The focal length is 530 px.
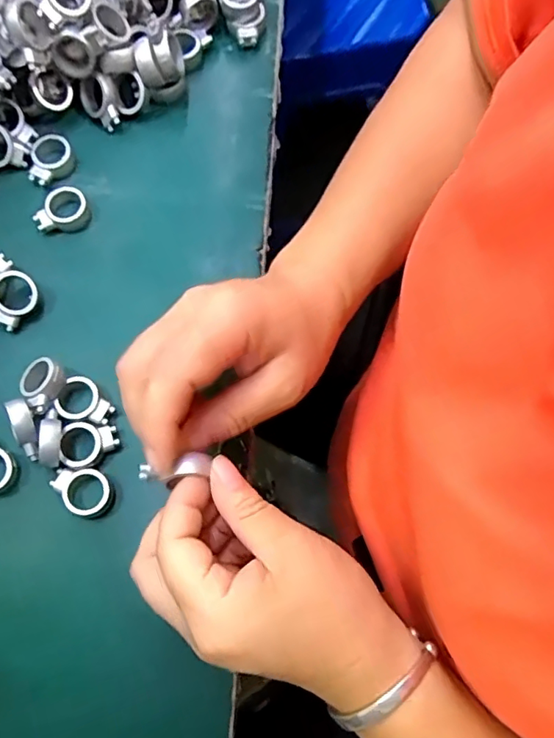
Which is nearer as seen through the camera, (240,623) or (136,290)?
(240,623)

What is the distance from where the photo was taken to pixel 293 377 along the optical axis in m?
0.244

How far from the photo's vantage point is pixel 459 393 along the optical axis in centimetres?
21.5

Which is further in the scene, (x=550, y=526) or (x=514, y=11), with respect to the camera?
(x=514, y=11)

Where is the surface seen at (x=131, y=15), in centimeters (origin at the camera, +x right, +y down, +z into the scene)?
(-9.5, -21.9, 37.5)

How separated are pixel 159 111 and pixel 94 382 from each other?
19.9 centimetres

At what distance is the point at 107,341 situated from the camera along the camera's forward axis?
32.2cm

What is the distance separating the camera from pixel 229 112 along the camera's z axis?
15.49 inches

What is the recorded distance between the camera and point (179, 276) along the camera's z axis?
1.137 ft

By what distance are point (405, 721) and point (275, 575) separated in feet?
0.234

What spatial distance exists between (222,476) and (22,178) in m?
0.258

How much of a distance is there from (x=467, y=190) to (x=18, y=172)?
0.286 meters

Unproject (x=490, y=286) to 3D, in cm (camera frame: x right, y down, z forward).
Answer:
(7.6, -2.7, 20.6)

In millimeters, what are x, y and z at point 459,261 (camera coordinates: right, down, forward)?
(70, -39, 222)

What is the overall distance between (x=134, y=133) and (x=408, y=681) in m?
0.363

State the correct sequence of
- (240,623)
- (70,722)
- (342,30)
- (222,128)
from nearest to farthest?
(240,623) < (70,722) < (222,128) < (342,30)

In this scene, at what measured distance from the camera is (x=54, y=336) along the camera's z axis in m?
0.322

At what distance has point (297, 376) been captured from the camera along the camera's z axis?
24.5 centimetres

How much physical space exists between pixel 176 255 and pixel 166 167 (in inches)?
2.65

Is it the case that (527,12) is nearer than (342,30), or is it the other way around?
(527,12)

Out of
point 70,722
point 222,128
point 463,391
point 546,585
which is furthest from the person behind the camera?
point 222,128

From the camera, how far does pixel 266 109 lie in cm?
39.3

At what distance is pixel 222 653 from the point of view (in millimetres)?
180
